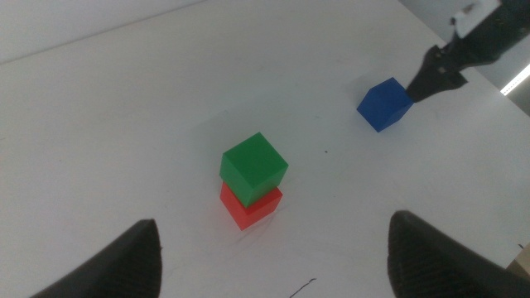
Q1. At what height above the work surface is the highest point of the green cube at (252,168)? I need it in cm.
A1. 11.5 centimetres

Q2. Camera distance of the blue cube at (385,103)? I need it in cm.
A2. 53.6 centimetres

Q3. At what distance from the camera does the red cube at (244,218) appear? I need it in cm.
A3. 42.7 centimetres

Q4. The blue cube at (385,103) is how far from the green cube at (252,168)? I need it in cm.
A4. 25.6 centimetres

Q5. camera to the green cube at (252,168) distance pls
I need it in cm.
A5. 37.9 centimetres

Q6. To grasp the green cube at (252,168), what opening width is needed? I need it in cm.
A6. 6.7 centimetres

